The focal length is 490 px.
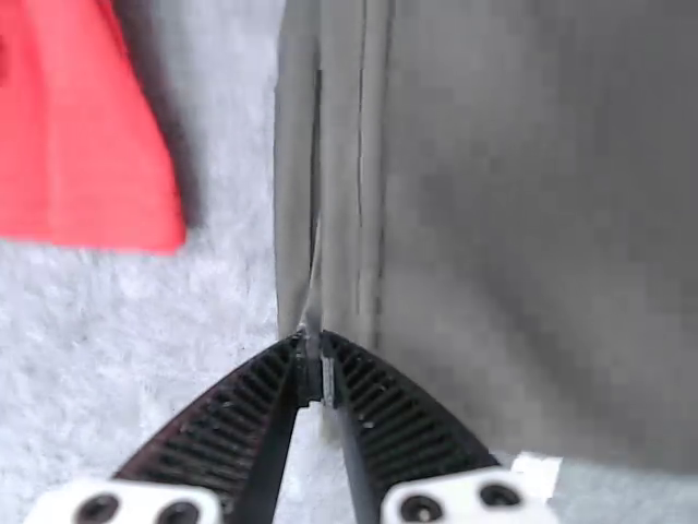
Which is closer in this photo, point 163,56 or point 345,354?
point 345,354

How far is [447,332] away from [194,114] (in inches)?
4.16

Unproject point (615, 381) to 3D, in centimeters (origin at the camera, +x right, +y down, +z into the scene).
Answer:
(9.3, 4.2, 16.7)

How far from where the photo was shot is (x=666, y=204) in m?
0.151

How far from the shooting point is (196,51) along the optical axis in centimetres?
14.2

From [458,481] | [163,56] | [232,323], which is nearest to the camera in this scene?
[458,481]

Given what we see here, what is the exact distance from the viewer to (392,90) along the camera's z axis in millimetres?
142

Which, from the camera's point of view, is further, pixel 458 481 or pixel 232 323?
pixel 232 323

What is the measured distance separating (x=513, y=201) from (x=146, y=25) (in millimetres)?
118

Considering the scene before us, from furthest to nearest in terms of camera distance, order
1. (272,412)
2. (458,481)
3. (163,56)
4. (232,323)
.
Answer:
(232,323) → (163,56) → (272,412) → (458,481)

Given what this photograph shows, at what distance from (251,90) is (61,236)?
7.5 centimetres

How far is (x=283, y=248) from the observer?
0.158 meters

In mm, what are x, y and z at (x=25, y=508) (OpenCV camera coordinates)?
(-131, 105, 207)

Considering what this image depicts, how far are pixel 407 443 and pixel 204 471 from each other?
3.5 cm

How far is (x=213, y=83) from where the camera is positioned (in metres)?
0.145

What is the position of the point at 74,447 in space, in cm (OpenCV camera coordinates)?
(-10.3, 7.4, 19.5)

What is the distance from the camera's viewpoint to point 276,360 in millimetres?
113

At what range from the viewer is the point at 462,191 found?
0.494 feet

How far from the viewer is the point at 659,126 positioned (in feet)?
0.476

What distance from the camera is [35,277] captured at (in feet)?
0.557

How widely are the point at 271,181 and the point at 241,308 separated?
0.151ft

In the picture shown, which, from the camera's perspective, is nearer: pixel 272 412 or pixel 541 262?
pixel 272 412
